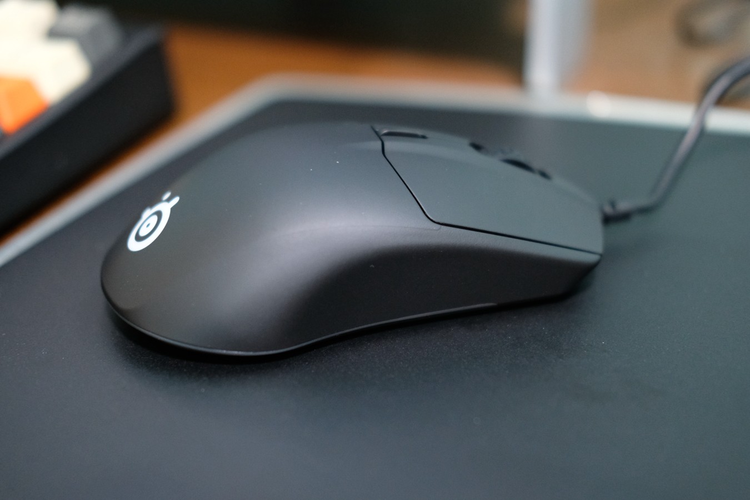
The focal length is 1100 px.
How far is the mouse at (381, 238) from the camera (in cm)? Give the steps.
Edge pixels: (105, 297), (591, 199)
Physical size ≈ 12.0 cm
Size in the image = √((591 − 105)² + (297 − 199)²) = 496 px
Depth = focal length × physical size ÷ size in the image = 1100 × 12.0 ÷ 496 = 26.6 cm
